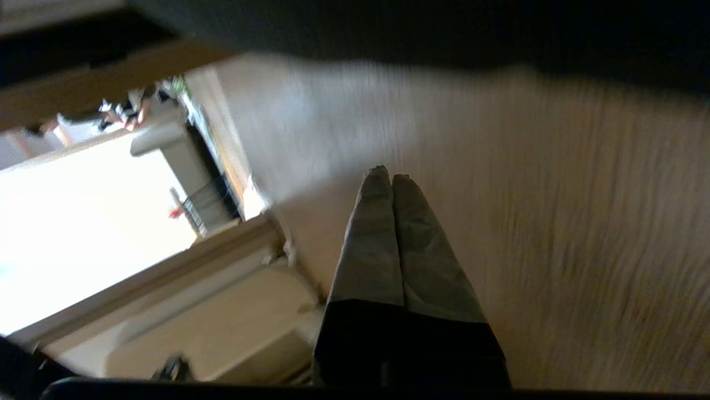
the spot at (470,44) distance from lens (m): 0.23
the spot at (244,250) depth value (m): 1.39
estimated depth of the spot at (17,243) (m): 2.64
real distance the spot at (470,44) to the spot at (17,243) (m): 3.59
depth reading for the spot at (155,59) (m): 0.51
